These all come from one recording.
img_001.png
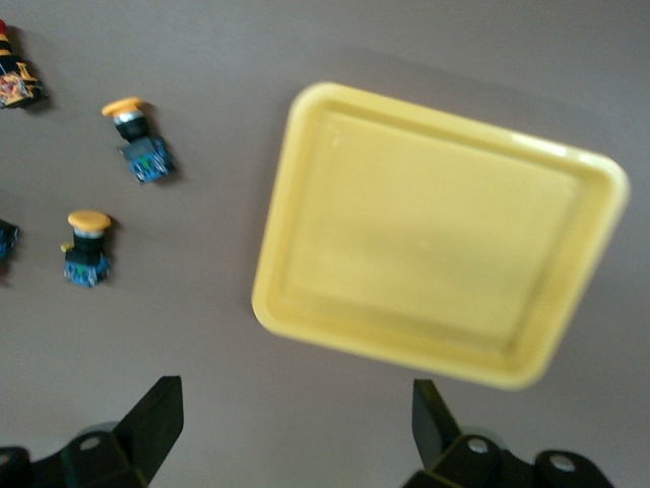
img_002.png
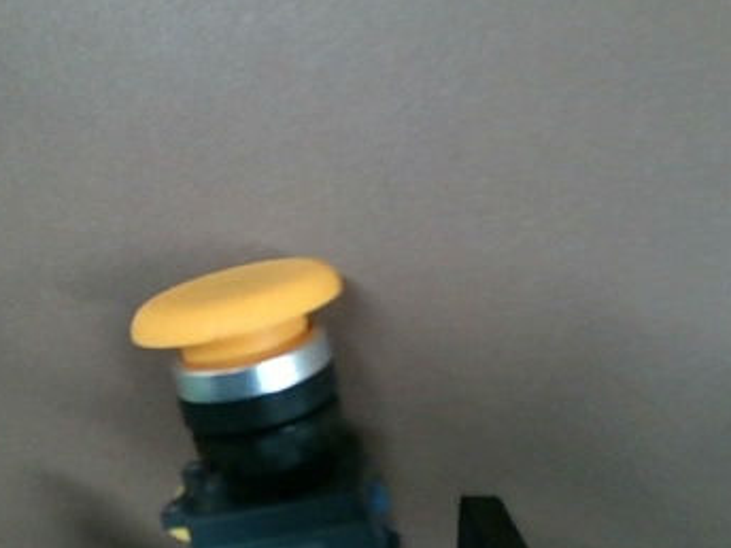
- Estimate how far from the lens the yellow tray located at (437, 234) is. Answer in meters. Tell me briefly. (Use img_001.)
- Looks like 0.423 m.
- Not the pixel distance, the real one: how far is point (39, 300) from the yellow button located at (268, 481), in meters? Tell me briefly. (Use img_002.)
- ~0.065 m
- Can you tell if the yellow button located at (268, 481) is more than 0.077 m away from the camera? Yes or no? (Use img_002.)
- Yes.
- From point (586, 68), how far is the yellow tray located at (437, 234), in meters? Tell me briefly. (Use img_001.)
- About 0.209 m.
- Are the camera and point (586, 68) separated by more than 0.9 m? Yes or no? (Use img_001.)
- No.
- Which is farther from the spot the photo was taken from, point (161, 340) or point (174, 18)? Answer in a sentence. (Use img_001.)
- That would be point (161, 340).
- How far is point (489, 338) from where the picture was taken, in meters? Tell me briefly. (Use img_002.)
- Roughly 0.171 m from the viewpoint.
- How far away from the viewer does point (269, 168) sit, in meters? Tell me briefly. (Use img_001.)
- Around 0.411 m.
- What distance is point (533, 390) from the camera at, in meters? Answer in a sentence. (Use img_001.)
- The depth is 0.476 m.
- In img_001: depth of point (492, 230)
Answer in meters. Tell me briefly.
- 0.420 m, roughly.
